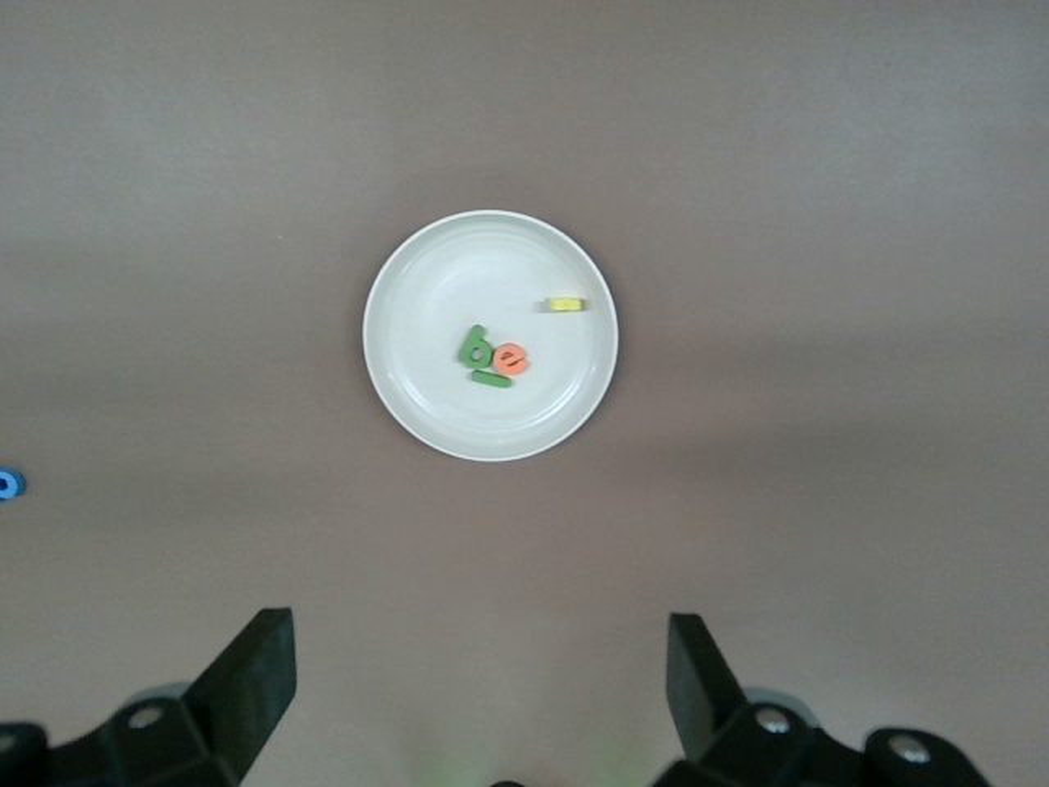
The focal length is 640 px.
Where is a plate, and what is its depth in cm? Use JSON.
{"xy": [489, 269], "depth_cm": 49.7}
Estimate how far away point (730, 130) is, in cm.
47.8
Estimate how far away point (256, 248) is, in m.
0.496
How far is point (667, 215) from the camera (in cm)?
49.4
